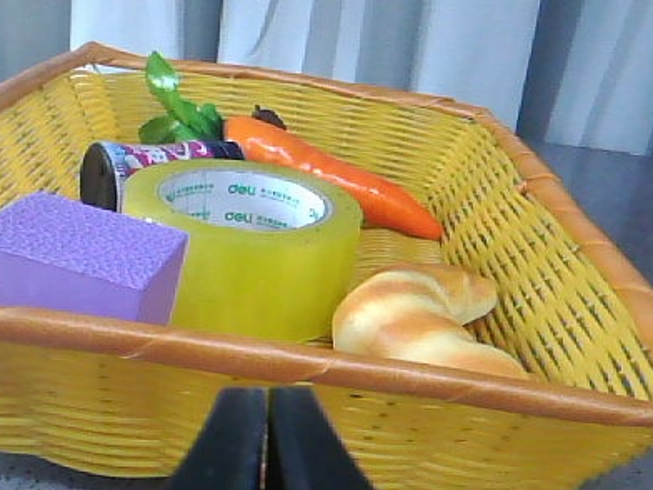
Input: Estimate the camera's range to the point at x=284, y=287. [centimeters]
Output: Roughly 33.6 cm.
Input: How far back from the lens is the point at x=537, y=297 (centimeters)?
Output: It's 35.8 cm away.
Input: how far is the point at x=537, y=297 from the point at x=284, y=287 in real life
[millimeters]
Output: Roughly 109 mm in a straight line.
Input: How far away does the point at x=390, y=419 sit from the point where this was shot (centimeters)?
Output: Close to 24.1 cm.
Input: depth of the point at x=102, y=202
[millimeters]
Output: It's roughly 417 mm from the lens.
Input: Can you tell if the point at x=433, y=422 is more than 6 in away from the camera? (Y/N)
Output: Y.
